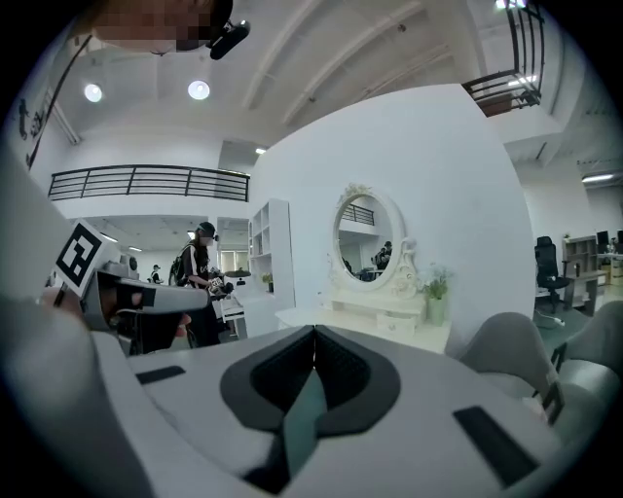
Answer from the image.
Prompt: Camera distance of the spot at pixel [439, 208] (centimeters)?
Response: 56.4

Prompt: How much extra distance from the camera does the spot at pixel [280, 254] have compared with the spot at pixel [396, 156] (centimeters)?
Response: 90.1

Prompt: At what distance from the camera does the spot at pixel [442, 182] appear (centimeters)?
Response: 53.9

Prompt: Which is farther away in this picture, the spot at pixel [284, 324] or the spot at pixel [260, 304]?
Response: spot at pixel [260, 304]

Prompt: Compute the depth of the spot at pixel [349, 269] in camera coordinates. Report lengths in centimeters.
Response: 101.4

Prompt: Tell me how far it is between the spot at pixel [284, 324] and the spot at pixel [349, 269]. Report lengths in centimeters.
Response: 56.6

